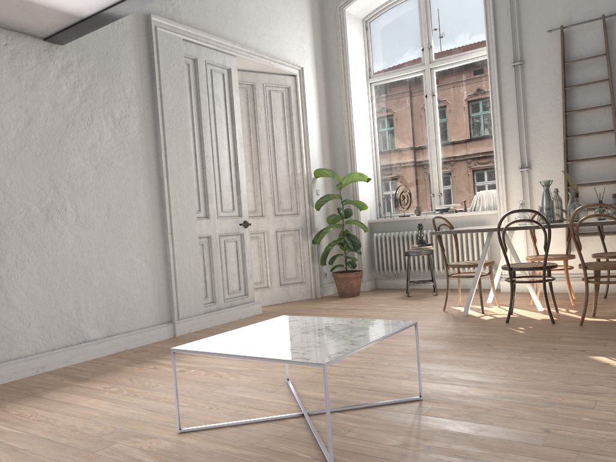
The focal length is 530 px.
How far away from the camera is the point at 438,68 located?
687 centimetres

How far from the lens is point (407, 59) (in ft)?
23.4

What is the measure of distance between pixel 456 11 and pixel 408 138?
1.67 meters

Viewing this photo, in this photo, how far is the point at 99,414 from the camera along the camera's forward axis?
9.22 feet

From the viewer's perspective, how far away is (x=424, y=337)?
4.07 metres

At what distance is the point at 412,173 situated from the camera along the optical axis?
23.6ft

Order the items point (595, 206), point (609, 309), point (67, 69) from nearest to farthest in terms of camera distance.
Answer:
point (595, 206)
point (67, 69)
point (609, 309)

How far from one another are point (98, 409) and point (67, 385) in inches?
27.1

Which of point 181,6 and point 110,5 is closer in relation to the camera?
point 110,5

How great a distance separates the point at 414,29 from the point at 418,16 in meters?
0.17

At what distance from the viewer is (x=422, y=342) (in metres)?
3.90

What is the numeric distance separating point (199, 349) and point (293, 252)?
4279 mm

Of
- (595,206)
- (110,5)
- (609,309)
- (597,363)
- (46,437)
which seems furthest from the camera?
(609,309)

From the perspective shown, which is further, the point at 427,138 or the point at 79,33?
the point at 427,138

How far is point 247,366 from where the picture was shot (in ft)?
11.7

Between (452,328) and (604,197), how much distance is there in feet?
8.12

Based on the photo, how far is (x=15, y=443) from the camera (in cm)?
248

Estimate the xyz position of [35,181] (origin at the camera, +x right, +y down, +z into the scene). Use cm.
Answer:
(-199, -39, 390)

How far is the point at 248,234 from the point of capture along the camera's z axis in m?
5.82

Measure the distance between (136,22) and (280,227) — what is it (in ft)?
9.16

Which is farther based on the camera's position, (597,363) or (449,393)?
(597,363)

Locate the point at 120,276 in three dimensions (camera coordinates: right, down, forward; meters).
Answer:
(-1.57, 0.34, 4.44)

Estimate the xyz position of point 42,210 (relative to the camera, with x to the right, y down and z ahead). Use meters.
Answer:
(-1.96, -0.18, 3.93)
